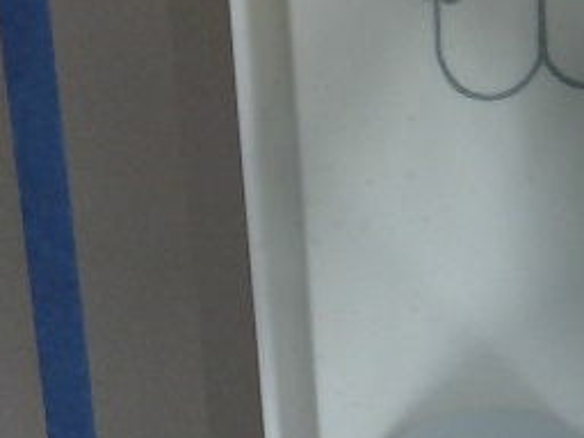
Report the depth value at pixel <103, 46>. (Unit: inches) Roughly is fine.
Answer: Approximately 8 inches.
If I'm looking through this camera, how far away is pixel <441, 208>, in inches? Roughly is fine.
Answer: 8 inches or so.
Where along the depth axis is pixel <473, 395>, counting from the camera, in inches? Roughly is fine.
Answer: Looks like 9 inches.
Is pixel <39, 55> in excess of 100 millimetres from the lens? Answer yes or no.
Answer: yes
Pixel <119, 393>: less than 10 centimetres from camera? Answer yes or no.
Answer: no
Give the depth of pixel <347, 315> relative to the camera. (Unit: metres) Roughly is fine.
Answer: About 0.21 metres from the camera.
